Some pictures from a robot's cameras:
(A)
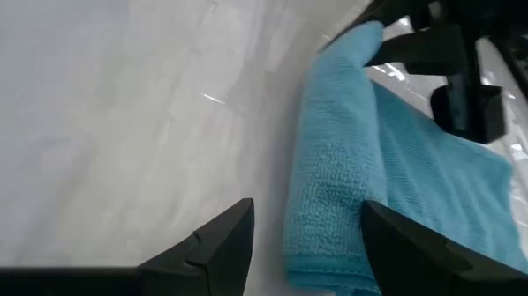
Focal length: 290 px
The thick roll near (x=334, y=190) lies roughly 1.3 cm from the fingertips.
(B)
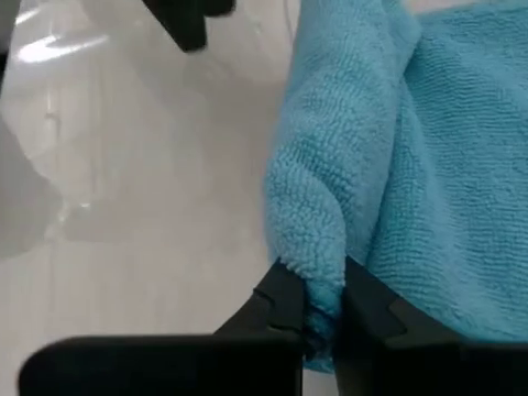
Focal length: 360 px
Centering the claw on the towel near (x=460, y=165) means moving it 6.1 cm right and 1.8 cm up.
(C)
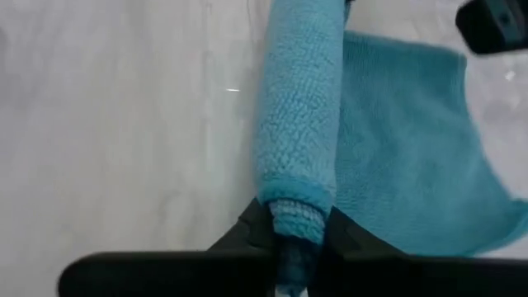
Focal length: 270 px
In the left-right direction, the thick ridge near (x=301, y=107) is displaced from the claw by 0.1 cm right.
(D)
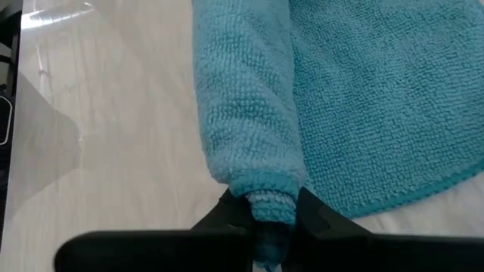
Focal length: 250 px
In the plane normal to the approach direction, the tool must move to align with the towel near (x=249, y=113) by 0.8 cm left and 3.2 cm up.
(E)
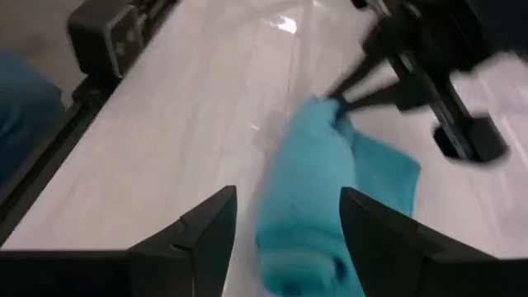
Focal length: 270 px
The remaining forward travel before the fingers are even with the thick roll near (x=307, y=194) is 4.2 cm.
